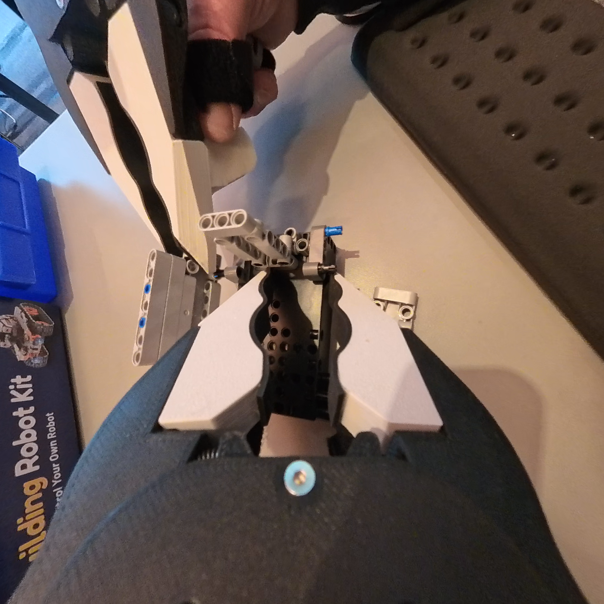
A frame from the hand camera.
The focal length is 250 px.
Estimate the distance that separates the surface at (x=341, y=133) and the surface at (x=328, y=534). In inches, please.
8.5

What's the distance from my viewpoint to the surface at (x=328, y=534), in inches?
1.7

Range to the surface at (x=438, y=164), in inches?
6.0

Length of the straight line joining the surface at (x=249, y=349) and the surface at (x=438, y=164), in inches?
6.1

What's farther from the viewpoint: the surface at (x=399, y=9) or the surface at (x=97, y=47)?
surface at (x=399, y=9)

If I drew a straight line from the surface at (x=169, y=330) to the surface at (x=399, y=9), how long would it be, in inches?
9.6

